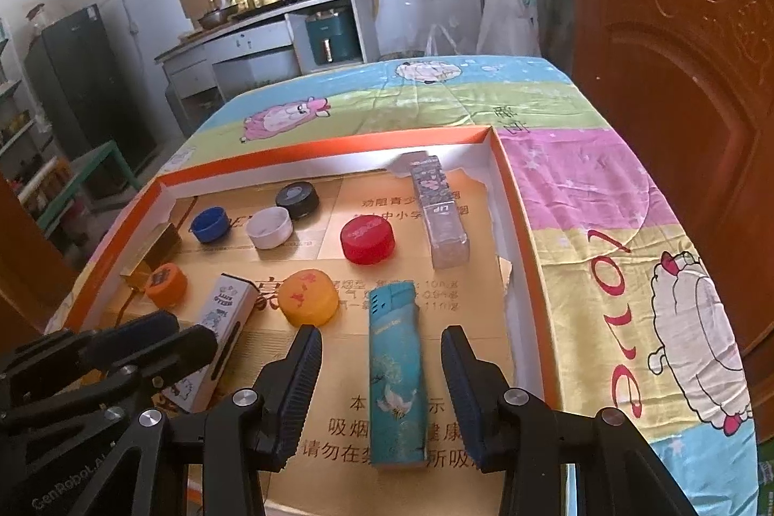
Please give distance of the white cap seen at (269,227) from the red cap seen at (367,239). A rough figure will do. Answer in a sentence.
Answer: I get 3 in.
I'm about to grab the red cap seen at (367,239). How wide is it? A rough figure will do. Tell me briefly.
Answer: Approximately 1 in.
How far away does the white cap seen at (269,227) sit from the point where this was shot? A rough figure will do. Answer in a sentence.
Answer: I'd estimate 8 in.
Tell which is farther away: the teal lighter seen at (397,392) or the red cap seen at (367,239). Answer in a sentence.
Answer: The red cap sits farther back.
